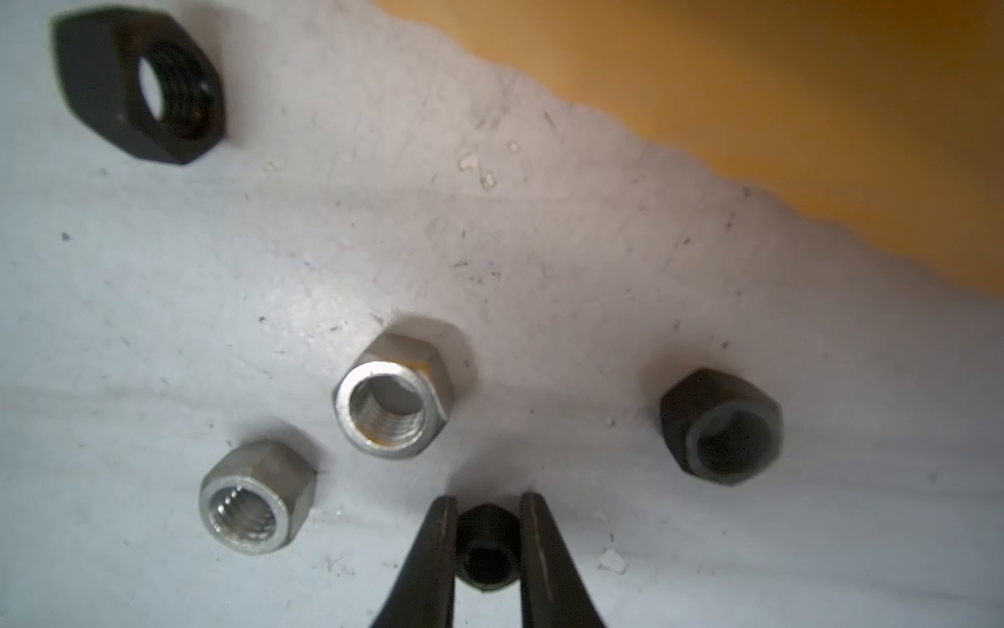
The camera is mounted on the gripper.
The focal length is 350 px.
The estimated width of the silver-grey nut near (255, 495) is 26 mm.
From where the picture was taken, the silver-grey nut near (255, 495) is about 93 mm away.
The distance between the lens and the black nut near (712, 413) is 72 mm.
